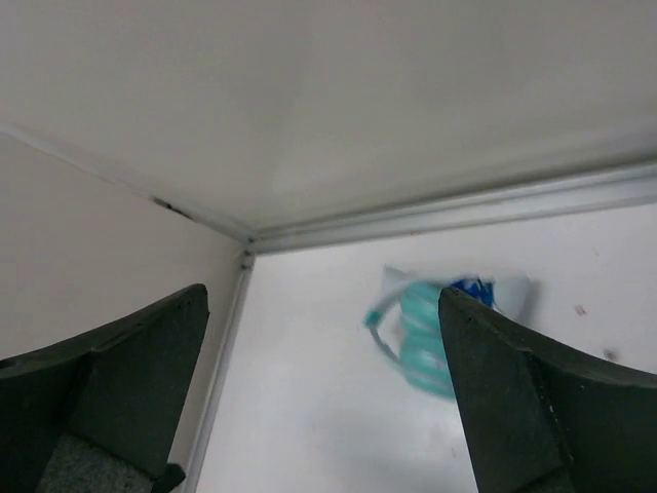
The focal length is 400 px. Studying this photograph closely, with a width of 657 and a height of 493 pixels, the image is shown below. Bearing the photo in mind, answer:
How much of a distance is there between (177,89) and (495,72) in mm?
311

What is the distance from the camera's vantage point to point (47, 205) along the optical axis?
610 millimetres

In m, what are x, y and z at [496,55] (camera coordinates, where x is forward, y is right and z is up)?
(0.305, 0.121, 0.143)

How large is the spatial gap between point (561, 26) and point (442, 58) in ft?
0.27

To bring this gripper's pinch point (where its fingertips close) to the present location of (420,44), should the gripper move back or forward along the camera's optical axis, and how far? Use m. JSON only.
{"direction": "forward", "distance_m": 0.159}

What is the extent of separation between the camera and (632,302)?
349 mm

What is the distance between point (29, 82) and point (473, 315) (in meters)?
0.56

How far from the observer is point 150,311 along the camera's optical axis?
0.11 meters

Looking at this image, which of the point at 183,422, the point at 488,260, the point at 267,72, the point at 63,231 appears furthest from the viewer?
the point at 183,422

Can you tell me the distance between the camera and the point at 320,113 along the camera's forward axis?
0.41 m

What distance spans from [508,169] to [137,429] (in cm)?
44.8

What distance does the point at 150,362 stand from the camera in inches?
4.11

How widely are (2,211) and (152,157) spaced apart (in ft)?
0.73

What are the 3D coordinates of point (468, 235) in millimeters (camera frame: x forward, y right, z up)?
(482, 157, 9)

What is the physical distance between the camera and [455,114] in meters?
0.38

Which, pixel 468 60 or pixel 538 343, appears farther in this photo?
pixel 468 60

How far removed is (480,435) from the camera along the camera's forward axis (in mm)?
107

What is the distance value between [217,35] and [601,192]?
396mm

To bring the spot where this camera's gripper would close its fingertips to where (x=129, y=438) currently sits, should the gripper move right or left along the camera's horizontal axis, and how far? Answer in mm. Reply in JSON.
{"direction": "left", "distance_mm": 43}

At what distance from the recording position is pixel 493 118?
1.226ft

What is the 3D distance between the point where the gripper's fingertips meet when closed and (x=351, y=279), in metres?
0.43

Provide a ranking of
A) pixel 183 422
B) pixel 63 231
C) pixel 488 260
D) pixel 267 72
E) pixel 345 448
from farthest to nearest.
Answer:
pixel 183 422 → pixel 63 231 → pixel 345 448 → pixel 488 260 → pixel 267 72

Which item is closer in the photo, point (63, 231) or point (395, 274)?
point (395, 274)

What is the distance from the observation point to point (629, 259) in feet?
1.19

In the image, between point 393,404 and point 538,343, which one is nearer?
point 538,343

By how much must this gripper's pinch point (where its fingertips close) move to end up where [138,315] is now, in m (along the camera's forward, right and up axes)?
(-0.040, -0.048, -0.001)

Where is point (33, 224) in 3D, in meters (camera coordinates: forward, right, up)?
(0.595, -0.454, 0.029)
